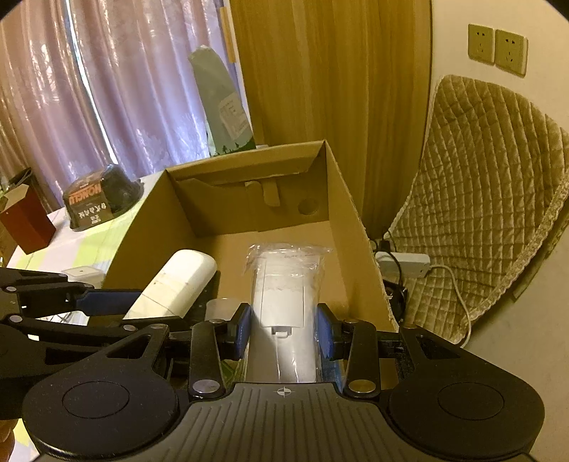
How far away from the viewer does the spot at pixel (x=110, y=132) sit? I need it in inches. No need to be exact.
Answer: The depth is 46 in.
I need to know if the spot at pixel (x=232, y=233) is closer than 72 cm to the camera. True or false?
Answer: True.
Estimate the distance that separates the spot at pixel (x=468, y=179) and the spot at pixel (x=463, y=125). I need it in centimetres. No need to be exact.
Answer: Estimated: 12 cm.
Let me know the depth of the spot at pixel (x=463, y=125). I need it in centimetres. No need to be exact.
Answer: It's about 44 cm away.
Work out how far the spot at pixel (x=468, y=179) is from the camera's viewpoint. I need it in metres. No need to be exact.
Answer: 0.46 m or so.
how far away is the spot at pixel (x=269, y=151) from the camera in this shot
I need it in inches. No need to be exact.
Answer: It's about 12 in away.
